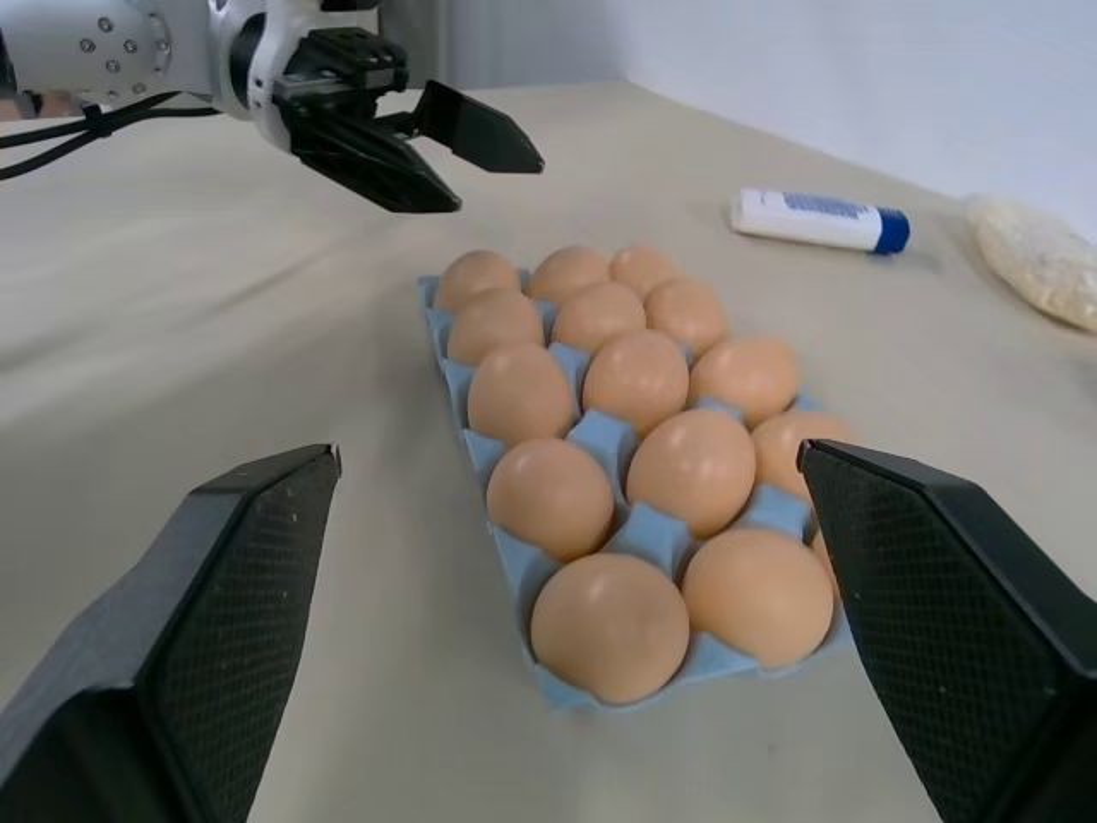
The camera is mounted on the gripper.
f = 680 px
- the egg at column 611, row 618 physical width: 4.2 cm
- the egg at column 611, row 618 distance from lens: 17.8 cm
